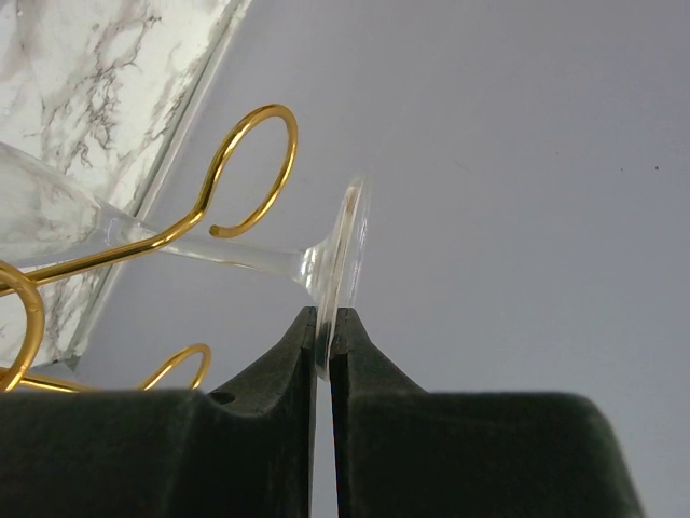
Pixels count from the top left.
Input: Which is closer to where the photo was taken from, the point at (571,336) or the point at (24,56)?
Output: the point at (24,56)
Input: Under 61 centimetres from the camera, the point at (588,151)? (yes/no)
Output: yes
Input: Check whether the distance from the camera to the point at (41,93) exceeds 20 centimetres. (yes/no)
Output: yes
Input: Is the point at (563,232) at a shallower depth than the point at (51,312)? (yes/no)
Output: yes
